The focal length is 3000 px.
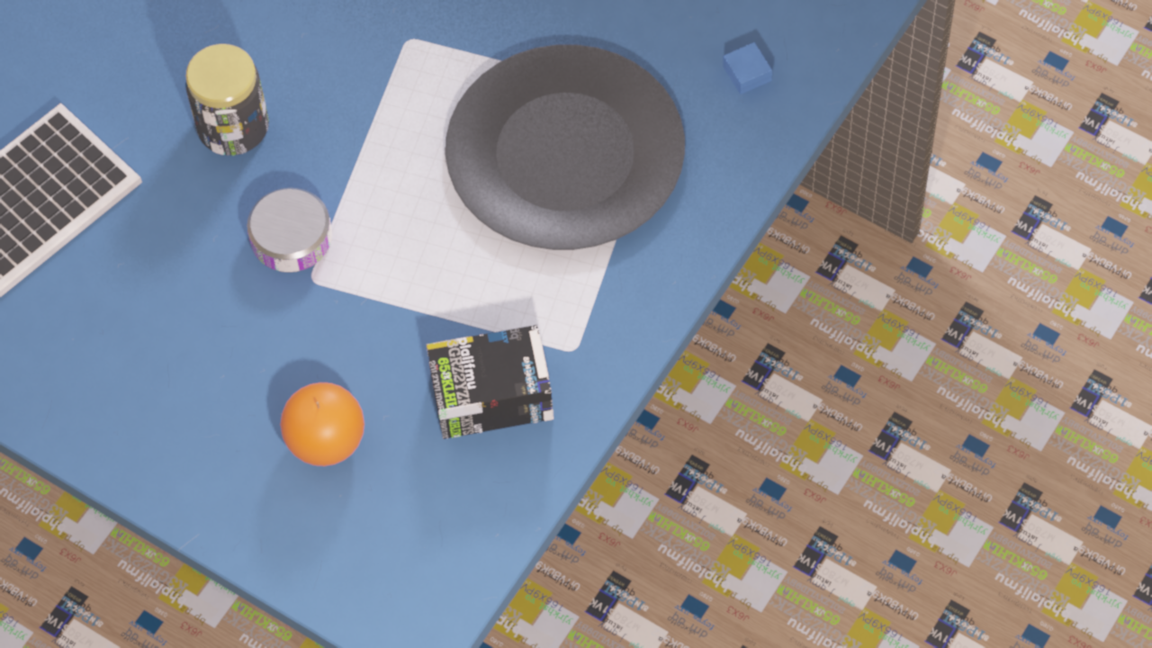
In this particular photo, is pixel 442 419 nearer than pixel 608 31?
Yes

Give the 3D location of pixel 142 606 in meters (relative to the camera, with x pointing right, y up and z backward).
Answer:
(-0.518, -0.337, -3.591)

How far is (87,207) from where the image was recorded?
3120 mm

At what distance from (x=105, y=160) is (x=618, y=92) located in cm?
54.4

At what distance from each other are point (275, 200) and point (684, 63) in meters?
0.463

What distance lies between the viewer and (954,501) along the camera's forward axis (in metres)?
3.627

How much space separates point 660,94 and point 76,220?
24.55 inches

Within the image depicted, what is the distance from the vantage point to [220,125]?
10.184 ft

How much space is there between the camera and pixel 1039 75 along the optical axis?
12.817 ft

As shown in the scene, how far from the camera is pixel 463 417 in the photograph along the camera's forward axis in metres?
2.967

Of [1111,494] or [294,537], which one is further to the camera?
[1111,494]

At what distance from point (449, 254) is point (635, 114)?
252mm

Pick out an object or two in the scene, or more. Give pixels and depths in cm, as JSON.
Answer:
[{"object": "box", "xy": [490, 382], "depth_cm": 295.8}, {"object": "plate", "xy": [564, 147], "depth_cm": 315.3}]

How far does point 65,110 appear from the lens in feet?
10.427

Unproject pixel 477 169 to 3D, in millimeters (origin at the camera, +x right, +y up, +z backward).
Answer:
(-103, 161, -3135)

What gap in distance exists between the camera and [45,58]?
3.226m

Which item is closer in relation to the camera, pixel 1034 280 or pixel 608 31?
pixel 608 31

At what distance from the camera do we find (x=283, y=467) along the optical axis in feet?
9.818
